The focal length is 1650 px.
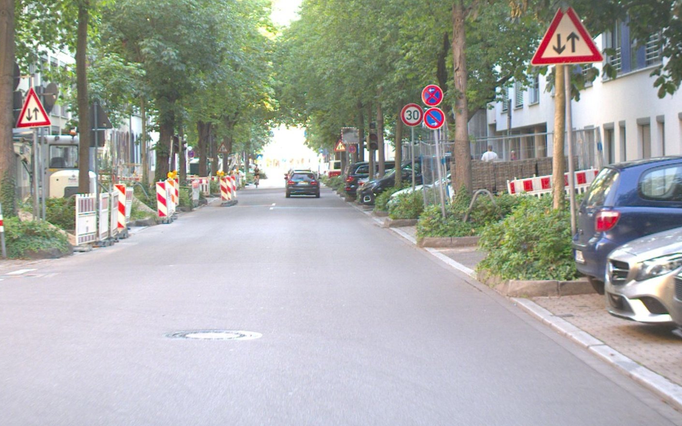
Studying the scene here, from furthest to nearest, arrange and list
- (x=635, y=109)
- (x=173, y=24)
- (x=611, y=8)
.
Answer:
(x=173, y=24)
(x=635, y=109)
(x=611, y=8)

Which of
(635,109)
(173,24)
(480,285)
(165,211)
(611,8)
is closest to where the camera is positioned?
(611,8)

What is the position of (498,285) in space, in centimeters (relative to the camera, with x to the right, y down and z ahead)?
(196, 90, 2075)

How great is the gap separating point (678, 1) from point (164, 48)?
36866 mm

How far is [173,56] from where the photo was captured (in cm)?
5344

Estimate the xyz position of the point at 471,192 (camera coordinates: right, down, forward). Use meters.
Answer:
(3.00, -0.48, 38.26)

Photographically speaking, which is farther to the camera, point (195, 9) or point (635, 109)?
point (195, 9)

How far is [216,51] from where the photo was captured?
185 ft

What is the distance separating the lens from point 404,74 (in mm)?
51541

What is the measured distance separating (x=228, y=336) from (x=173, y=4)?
4177 centimetres

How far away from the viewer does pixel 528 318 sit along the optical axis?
1668cm

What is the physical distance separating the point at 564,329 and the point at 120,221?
21055mm

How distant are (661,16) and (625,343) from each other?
8735 millimetres

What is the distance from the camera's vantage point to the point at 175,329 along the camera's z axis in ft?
48.5

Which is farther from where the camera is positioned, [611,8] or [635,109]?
[635,109]

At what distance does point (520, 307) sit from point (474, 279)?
396 cm

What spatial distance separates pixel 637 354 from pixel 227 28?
1664 inches

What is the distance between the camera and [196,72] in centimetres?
5816

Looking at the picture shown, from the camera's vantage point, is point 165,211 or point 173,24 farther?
point 173,24

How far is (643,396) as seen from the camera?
36.9 ft

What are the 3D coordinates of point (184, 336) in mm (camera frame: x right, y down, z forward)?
(-1365, 1070, 14390)

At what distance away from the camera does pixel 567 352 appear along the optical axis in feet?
44.6

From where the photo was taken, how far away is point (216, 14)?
2140 inches
